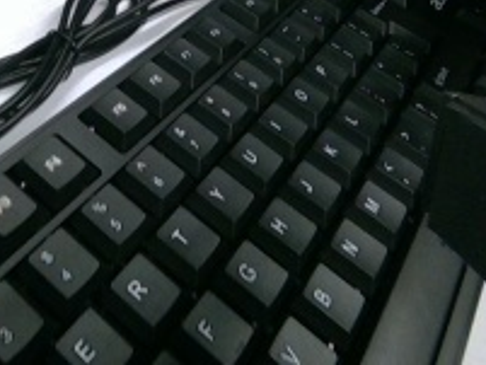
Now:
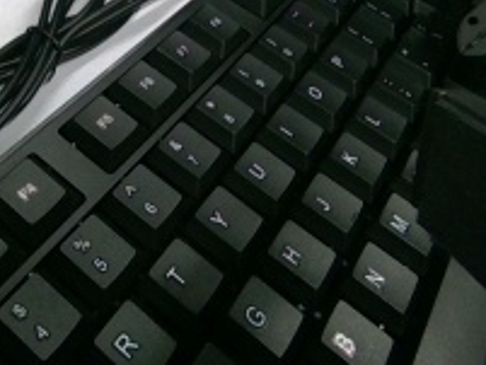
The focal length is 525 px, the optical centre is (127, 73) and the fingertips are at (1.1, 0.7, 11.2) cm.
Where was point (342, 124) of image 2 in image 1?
[324, 122]
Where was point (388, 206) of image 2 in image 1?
[363, 191]
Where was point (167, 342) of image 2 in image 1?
[173, 289]
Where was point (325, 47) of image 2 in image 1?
[310, 58]
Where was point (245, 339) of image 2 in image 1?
[238, 290]
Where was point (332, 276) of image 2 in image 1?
[314, 245]
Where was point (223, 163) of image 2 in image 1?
[221, 148]
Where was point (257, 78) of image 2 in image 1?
[251, 80]
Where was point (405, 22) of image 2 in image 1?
[381, 41]
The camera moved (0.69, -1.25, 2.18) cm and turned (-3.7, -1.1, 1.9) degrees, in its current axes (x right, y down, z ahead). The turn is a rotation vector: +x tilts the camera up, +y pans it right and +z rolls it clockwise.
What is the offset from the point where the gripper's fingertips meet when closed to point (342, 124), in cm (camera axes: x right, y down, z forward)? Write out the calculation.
Match in image 1: (324, 122)
Lens distortion: small
Without the rotation = (324, 122) rotated by (3.7, 1.1, -1.9) degrees = (336, 81)
Disparity in y = 81 - 124 = -43 px
Pixels from centre = 81 - 73 = 8 px
Depth = (focal length * move down - pixels from centre * move ahead) / disparity = (525 * (-1.25) - 8 * 2.18) / (-43) = (-656.25 - 17.44) / (-43) = -673.69 / (-43) = 15.7 cm
Right of the camera = (x - centre x) * depth / focal length = (342 - 127) * 15.7 / 525 = 6.4 cm
Down from the camera = (y - centre y) * depth / focal length = (124 - 73) * 15.7 / 525 = 1.5 cm
From the fingertips = (right, down, depth) - fingertips = (6.4, 1.5, 15.7) - (1.1, 0.7, 11.2) = (5.3, 0.8, 4.5) cm
Between the fingers? no
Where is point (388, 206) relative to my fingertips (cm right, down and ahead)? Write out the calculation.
Match in image 1: (363, 191)
Lens distortion: small
Without the rotation = (363, 191) rotated by (3.7, 1.1, -1.9) degrees = (376, 149)
Disparity in y = 149 - 206 = -57 px
Pixels from centre = 149 - 73 = 76 px
Depth = (focal length * move down - pixels from centre * move ahead) / disparity = (525 * (-1.25) - 76 * 2.18) / (-57) = (-656.25 - 165.68) / (-57) = -821.93 / (-57) = 14.4 cm
Right of the camera = (x - centre x) * depth / focal length = (388 - 127) * 14.4 / 525 = 7.2 cm
Down from the camera = (y - centre y) * depth / focal length = (206 - 73) * 14.4 / 525 = 3.6 cm
From the fingertips = (right, down, depth) - fingertips = (7.2, 3.6, 14.4) - (1.1, 0.7, 11.2) = (6.1, 2.9, 3.2) cm
Between the fingers? no
